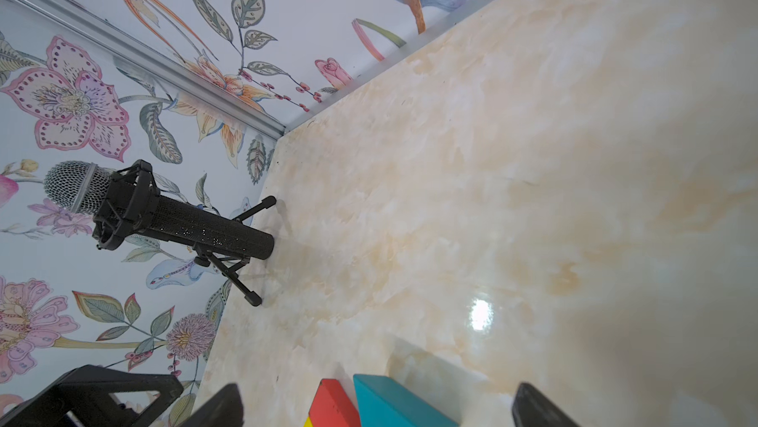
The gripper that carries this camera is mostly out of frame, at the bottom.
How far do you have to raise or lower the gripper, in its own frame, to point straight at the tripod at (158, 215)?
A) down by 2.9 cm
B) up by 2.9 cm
A)
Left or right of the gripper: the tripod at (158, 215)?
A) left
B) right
A)
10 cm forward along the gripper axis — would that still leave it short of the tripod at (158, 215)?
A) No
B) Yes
B)
